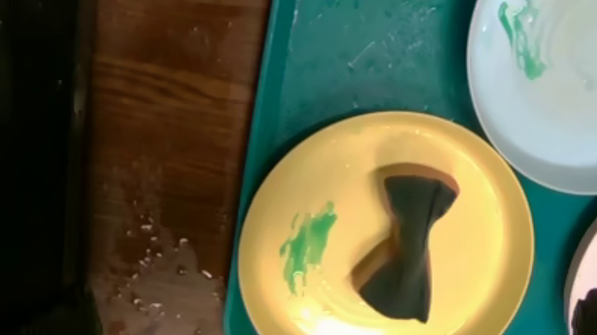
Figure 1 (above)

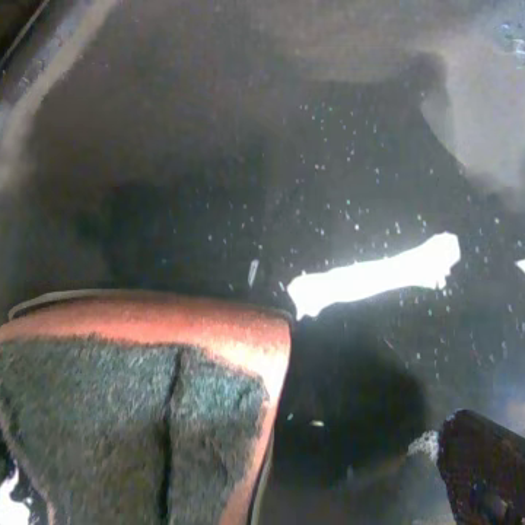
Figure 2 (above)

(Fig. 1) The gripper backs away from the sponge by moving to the left.
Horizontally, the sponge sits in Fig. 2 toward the left.
